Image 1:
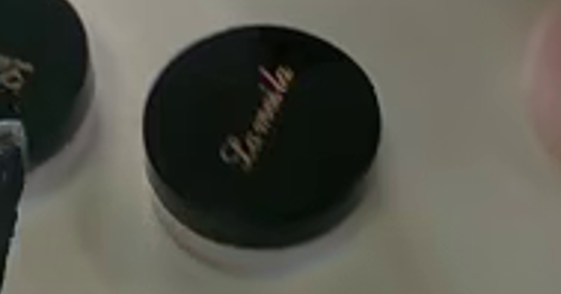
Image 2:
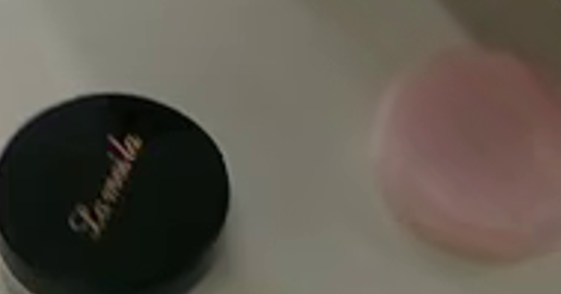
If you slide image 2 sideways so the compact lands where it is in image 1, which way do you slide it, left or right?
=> right
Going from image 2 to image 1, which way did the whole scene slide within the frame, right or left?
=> right
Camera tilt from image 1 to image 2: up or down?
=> up
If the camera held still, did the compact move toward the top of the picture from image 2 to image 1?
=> yes
